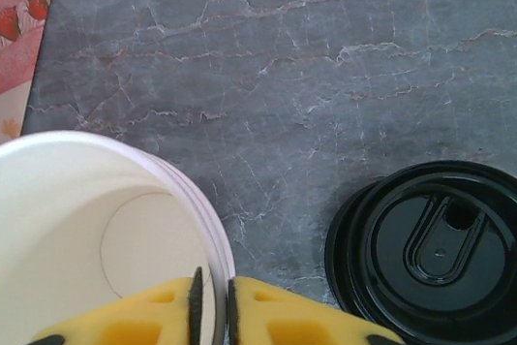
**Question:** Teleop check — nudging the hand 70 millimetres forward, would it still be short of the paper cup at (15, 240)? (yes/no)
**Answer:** no

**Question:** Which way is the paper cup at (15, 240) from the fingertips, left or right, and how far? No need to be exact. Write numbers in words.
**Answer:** left sixty-nine millimetres

